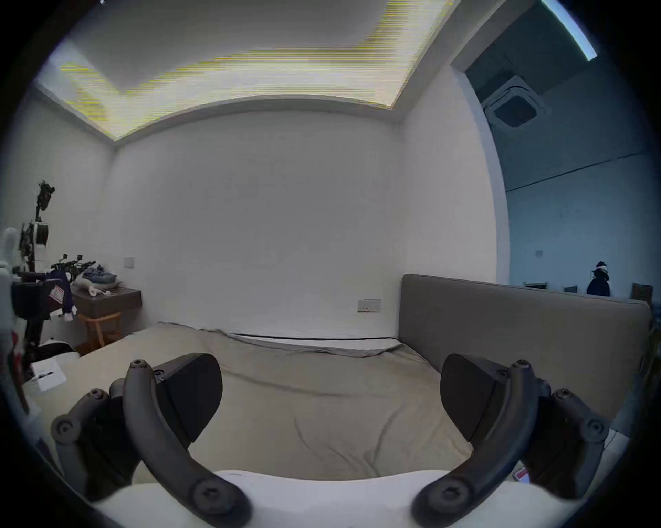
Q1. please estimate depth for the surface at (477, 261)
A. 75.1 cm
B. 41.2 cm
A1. A

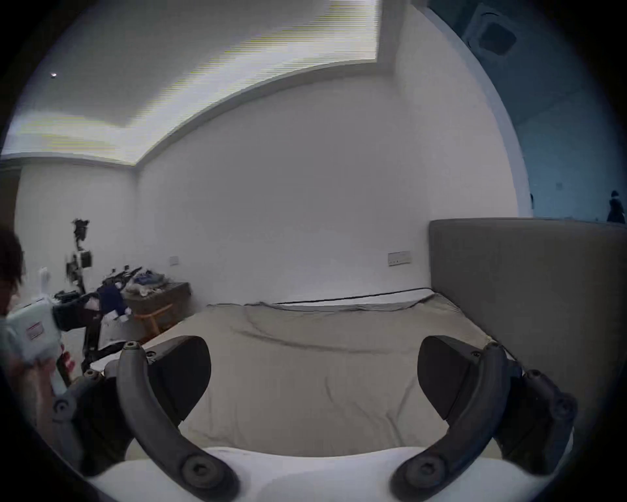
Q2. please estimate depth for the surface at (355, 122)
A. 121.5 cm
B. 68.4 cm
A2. A

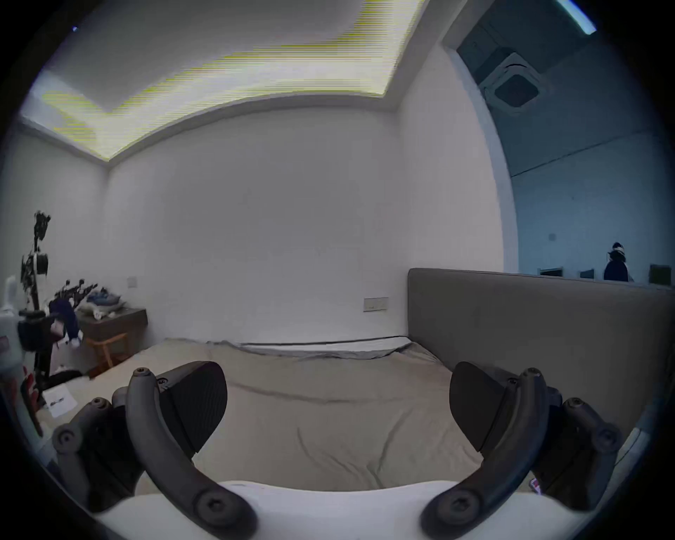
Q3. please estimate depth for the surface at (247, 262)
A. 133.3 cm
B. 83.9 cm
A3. A

